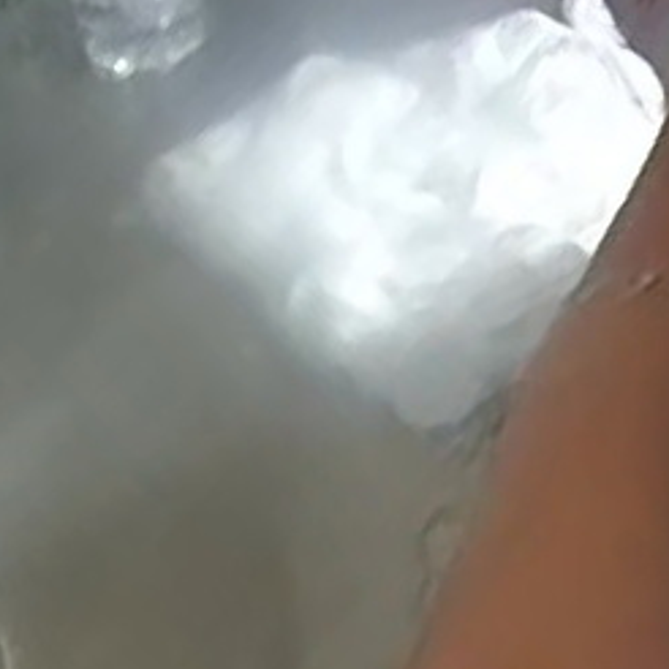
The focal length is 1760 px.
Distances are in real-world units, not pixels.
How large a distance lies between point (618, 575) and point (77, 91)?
1.897 feet

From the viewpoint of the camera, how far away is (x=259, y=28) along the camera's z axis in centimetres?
95.5

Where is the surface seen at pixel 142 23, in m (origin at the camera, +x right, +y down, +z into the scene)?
(-0.093, -0.152, 0.860)

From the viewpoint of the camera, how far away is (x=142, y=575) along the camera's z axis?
597 mm

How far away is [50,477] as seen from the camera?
64.2 centimetres

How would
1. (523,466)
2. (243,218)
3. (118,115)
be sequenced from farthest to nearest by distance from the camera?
(118,115)
(243,218)
(523,466)

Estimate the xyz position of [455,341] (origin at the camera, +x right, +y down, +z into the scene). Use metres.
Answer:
(0.044, 0.002, 0.641)

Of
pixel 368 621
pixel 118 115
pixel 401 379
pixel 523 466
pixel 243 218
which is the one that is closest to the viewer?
pixel 523 466

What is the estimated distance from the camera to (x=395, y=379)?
0.637m

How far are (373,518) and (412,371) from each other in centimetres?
6.4

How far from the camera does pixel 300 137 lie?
756mm

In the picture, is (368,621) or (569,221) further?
(569,221)

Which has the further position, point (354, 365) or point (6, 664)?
point (354, 365)

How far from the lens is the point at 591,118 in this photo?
0.714 metres

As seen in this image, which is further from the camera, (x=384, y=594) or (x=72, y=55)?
(x=72, y=55)

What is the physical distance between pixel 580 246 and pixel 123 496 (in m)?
0.192

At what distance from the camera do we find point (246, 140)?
0.758 meters

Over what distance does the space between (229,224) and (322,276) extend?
0.059 m

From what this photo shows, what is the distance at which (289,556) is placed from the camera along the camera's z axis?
589 millimetres

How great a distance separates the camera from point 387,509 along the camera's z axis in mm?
601

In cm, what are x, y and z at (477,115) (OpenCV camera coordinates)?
(6.1, -9.3, 74.8)

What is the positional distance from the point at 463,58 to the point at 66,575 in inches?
12.19

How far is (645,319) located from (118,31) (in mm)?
503
